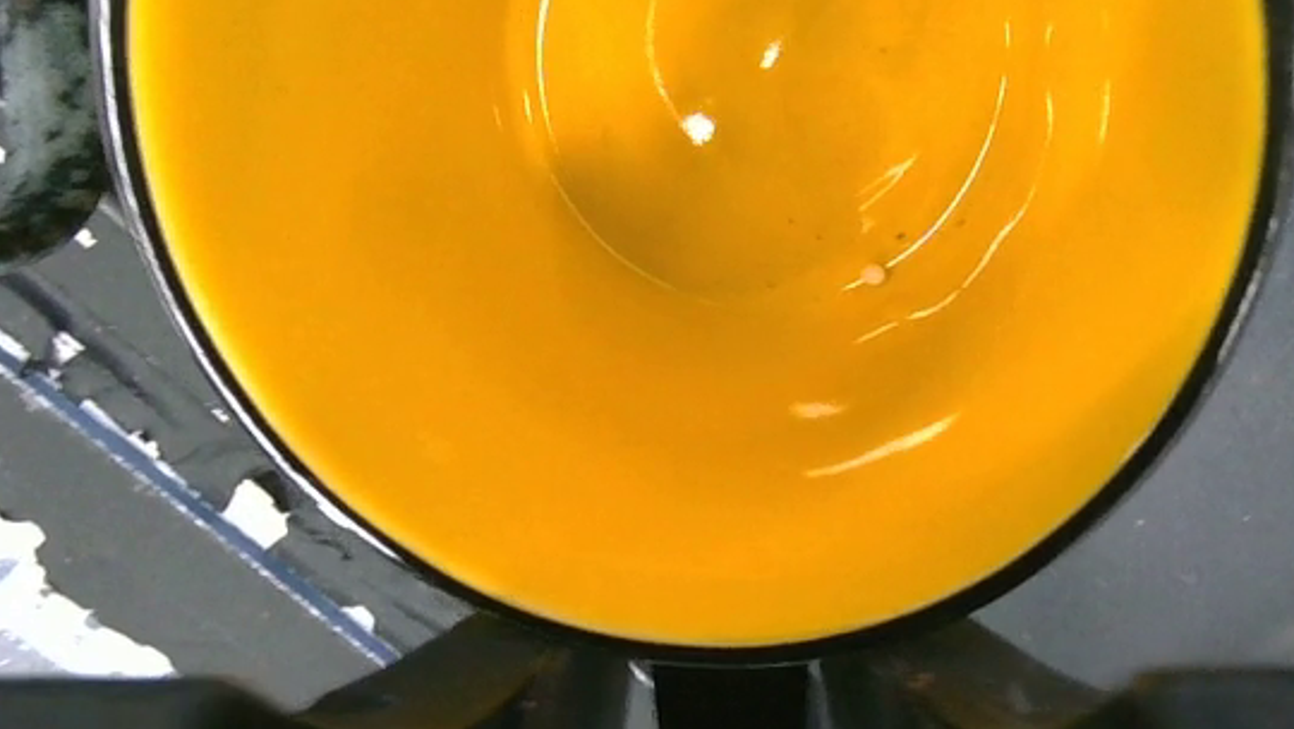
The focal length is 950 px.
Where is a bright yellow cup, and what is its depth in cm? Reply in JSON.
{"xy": [720, 233], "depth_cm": 13.8}
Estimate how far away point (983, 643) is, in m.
0.090
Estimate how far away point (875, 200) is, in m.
0.134
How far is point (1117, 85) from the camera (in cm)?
9.6
